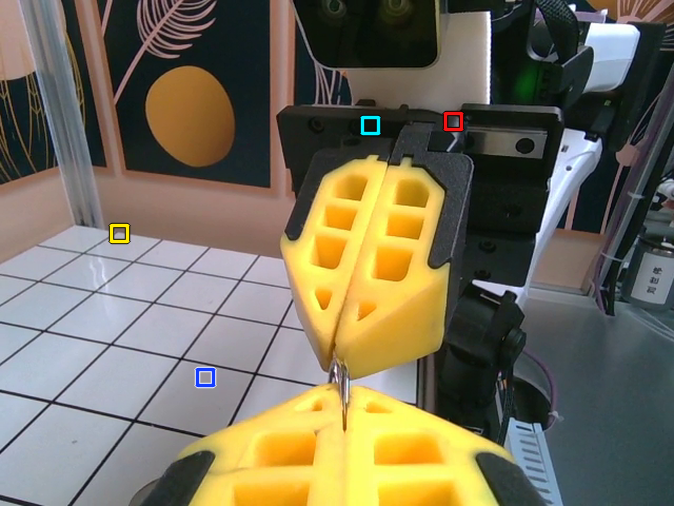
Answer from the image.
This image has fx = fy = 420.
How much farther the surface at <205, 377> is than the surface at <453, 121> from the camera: 36.5 cm.
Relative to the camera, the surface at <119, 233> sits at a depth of 82.1 cm.
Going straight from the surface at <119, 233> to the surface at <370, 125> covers 80.2 cm.
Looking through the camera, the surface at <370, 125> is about 15.0 cm away.
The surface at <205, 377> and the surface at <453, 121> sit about 45.8 cm from each other.
